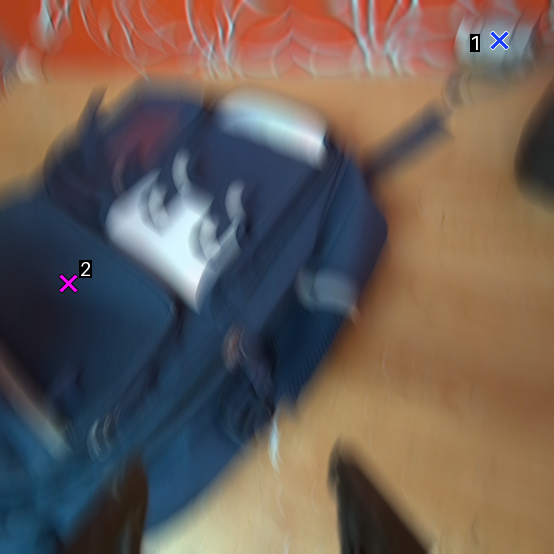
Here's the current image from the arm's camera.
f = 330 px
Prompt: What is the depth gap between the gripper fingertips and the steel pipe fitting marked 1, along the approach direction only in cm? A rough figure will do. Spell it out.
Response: thirty-two centimetres

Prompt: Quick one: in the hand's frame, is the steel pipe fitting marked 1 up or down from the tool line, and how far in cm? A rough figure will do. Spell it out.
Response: fourteen centimetres up

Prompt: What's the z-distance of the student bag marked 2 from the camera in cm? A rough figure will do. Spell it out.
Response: twenty-four centimetres

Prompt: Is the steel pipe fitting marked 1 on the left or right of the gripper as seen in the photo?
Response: right

